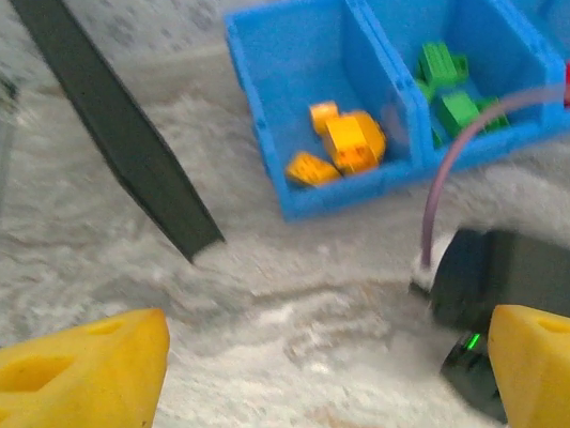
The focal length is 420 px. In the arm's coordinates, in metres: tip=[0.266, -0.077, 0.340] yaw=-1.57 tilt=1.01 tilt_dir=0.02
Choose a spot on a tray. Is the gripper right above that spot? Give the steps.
Tray: at (294, 196)
Where the gripper would land: (339, 410)
Offset right in the image ≈ -0.040 m
Offset up in the image ≈ 0.184 m
Image right, in the arm's axes = (cos(yaw), sin(yaw)) = (cos(-1.57), sin(-1.57)) = (0.001, -1.000)
Image up, in the arm's axes = (-sin(yaw), cos(yaw)) = (1.000, 0.001)
Move = offset right × image right + offset up × image up = -0.040 × (0.001, -1.000) + 0.184 × (1.000, 0.001) = (0.184, 0.040) m
Target = tip + move = (0.266, -0.077) + (0.184, 0.040) = (0.450, -0.037) m
Distance to move = √(0.184² + 0.040²) = 0.188 m
Lined up (within 0.02 m)? 0.188 ≥ 0.02, so no
